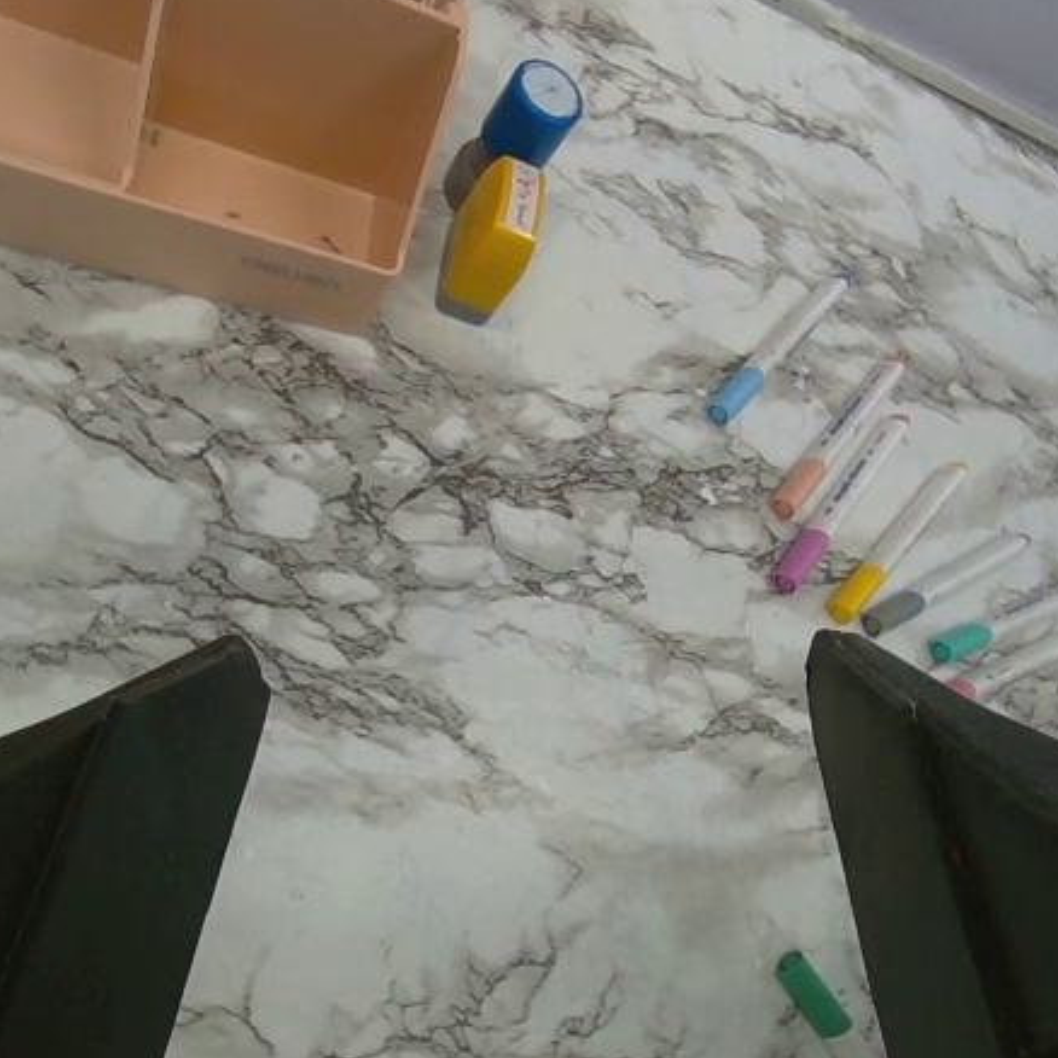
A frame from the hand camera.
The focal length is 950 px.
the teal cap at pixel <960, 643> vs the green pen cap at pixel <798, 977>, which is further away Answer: The teal cap.
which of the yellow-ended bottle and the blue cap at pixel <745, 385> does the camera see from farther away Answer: The blue cap.
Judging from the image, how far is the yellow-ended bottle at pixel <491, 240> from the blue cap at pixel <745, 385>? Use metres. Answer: 0.137 metres.
